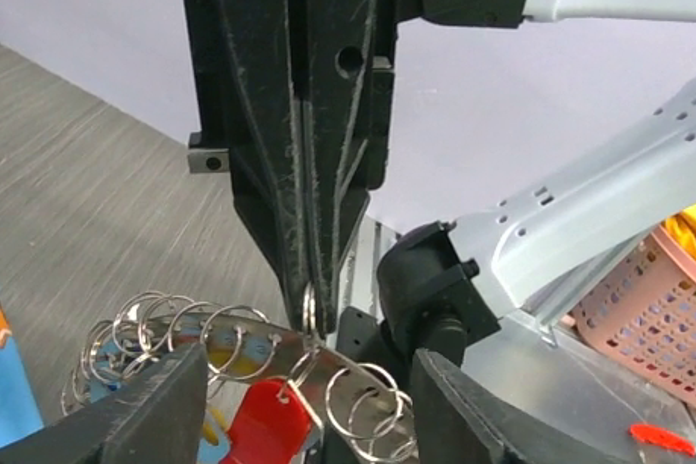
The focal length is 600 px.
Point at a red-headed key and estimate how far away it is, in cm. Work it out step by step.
Pixel: (270, 428)
Edge pixels: (232, 421), (292, 457)
Span in the image = √((292 - 232)² + (457 - 421)²) = 70 px
Physical span ≈ 2.2 cm
Depth = focal length · physical span / span in the image = 600 · 2.2 / 70 = 18.9 cm
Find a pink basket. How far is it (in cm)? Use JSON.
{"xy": [660, 317], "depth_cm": 73.9}
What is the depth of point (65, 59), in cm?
64.4
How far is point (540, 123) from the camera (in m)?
0.661
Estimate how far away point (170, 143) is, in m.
0.647
